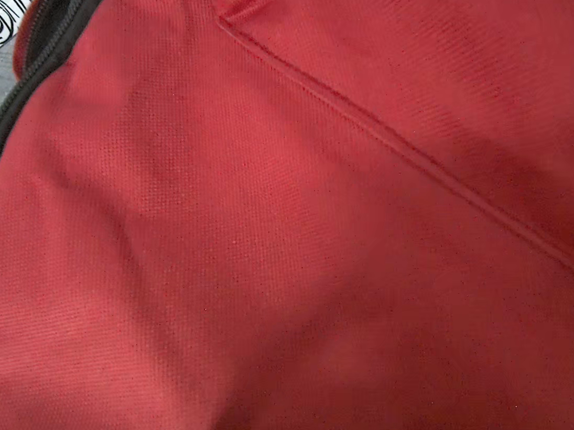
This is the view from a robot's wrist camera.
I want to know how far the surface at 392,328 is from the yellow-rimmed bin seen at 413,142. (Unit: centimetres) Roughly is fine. There isn't a yellow-rimmed bin in this view.
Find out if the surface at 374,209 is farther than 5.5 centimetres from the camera Yes
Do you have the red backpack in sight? Yes
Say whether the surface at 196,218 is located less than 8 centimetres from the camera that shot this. No
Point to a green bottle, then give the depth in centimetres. I can't answer that: there isn't a green bottle in the photo.
